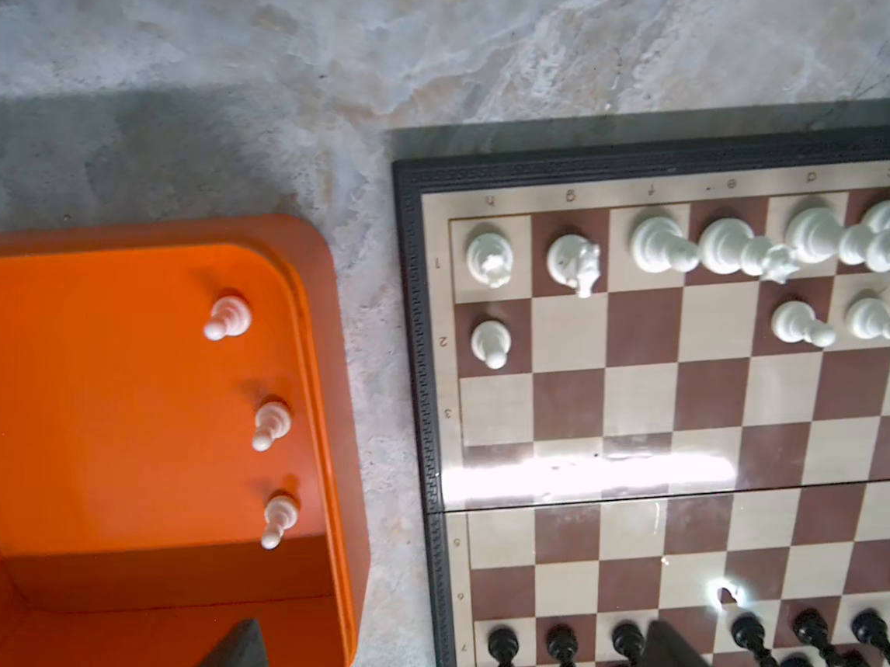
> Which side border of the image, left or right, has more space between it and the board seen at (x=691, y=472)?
left
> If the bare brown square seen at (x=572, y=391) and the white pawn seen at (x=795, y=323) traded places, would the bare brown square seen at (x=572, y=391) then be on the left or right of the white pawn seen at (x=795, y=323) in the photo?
right
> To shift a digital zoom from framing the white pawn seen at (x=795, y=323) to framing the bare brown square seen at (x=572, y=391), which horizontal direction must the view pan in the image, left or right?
left
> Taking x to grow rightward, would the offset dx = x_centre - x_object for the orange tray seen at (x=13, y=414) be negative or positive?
positive
